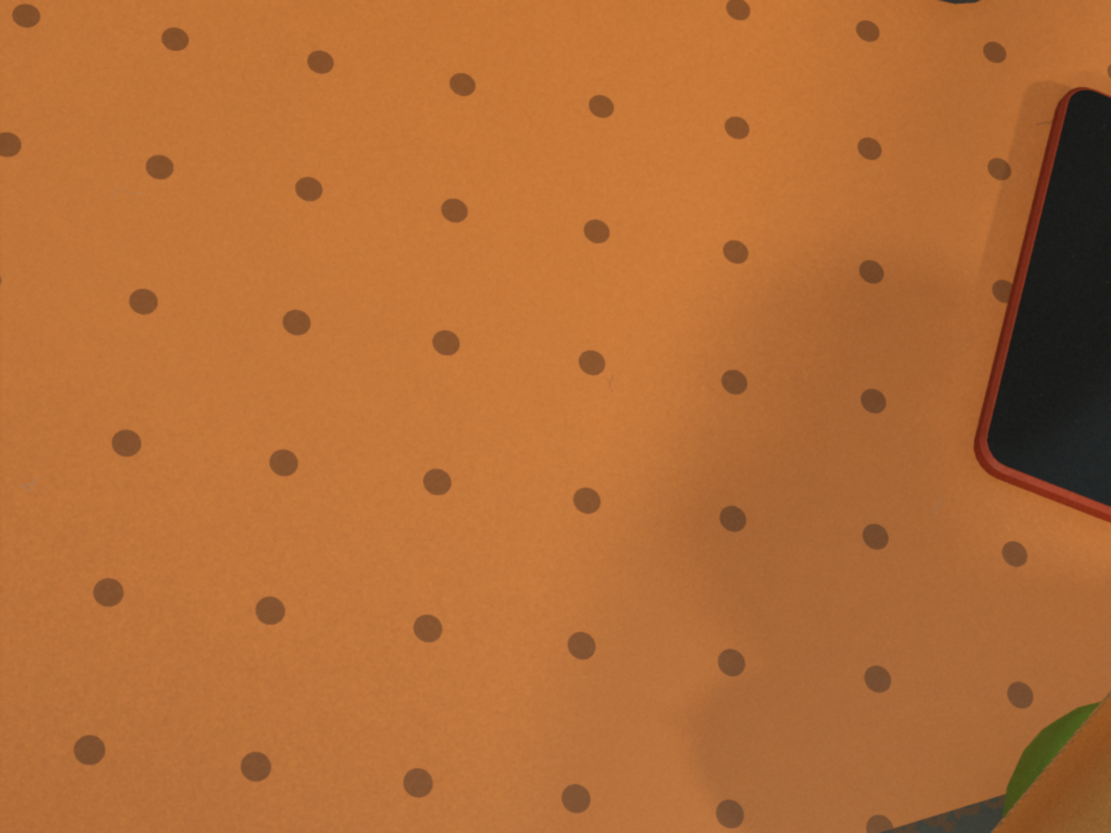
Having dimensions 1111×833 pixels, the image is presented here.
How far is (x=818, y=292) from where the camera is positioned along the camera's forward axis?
31.62 inches

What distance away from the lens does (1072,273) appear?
0.819m

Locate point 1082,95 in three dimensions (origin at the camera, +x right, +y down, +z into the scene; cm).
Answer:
(18.5, -11.3, 85.0)

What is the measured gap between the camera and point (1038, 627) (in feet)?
2.537

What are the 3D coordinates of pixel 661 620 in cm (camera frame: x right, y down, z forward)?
(3.3, 6.3, 74.4)

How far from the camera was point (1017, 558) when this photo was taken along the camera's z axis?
2.564ft

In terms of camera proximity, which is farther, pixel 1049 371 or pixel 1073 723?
pixel 1049 371

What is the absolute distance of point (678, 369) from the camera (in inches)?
30.69

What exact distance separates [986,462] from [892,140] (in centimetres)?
12.2

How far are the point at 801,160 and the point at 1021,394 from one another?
109 mm

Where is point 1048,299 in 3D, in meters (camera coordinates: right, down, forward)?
(0.165, -0.039, 0.813)

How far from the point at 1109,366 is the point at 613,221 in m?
0.173

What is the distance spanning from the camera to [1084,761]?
231mm

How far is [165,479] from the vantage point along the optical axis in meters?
0.725

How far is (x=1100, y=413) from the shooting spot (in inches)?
31.51

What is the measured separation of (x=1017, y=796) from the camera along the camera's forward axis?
710 millimetres

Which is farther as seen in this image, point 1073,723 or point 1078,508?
point 1078,508

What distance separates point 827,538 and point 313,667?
6.72 inches

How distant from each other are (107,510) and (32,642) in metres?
0.046

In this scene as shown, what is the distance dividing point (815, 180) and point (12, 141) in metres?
0.265
